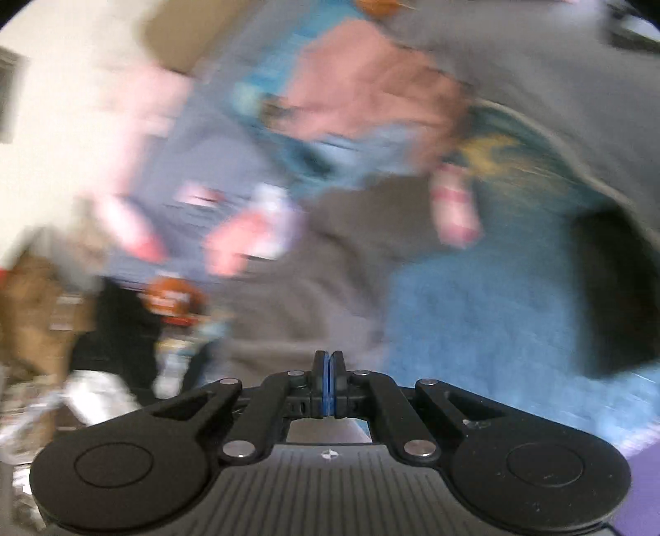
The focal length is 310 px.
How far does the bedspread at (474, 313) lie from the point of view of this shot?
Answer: It's about 27.5 cm away.
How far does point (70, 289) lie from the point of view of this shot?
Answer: It's about 115.9 cm away.
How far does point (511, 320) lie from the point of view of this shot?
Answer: It's about 24.3 cm away.
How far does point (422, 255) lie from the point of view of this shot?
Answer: It's about 35.1 cm away.
